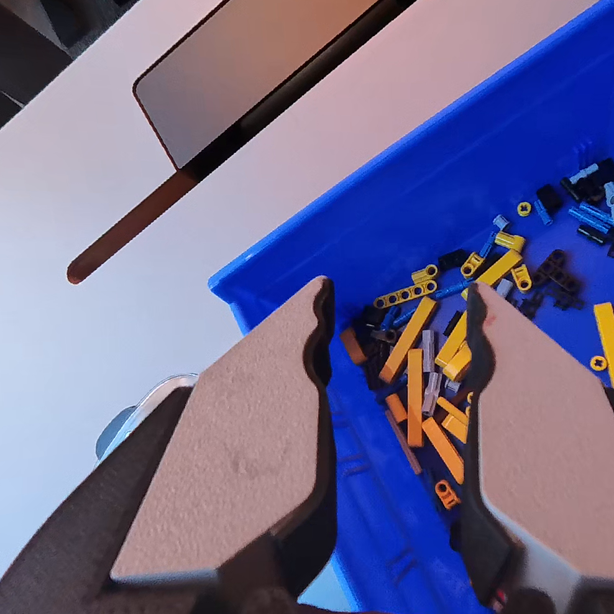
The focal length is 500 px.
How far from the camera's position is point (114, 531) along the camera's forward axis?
0.239 ft

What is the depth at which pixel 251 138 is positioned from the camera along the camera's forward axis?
0.397 m

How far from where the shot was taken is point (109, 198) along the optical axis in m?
0.424

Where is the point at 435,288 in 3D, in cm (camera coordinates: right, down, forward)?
(7.7, -1.1, 28.2)

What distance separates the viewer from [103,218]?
0.423 metres

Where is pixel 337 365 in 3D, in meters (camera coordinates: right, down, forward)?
(0.019, 0.032, 0.271)

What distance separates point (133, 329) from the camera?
387mm

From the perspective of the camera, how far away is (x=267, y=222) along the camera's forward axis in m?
0.354

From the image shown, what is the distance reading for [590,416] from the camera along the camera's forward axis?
78 mm

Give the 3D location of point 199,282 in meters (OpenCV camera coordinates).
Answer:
(-0.069, -0.016, 0.369)

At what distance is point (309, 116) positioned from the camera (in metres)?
0.356

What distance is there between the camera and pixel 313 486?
0.074 metres
